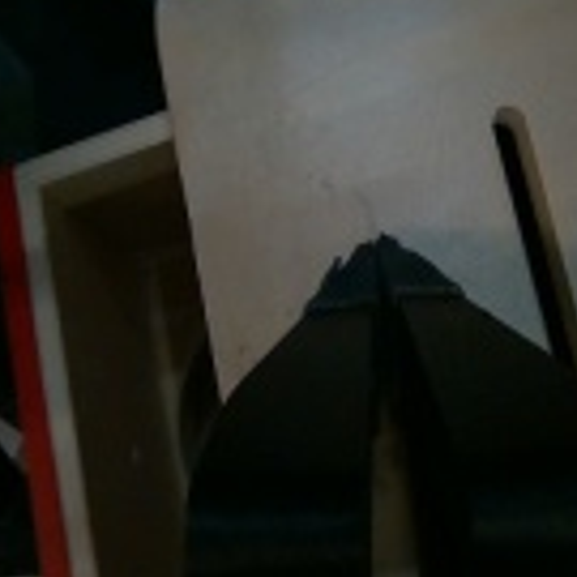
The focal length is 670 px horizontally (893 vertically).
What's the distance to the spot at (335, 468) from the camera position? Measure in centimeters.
7.8 cm.
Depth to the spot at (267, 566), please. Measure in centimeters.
7.4 cm.
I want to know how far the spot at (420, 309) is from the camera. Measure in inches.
4.3 in.
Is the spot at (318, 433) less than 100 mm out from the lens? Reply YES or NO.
YES.
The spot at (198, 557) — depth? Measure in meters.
0.074 m.
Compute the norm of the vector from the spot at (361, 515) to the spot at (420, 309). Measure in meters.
0.041 m.
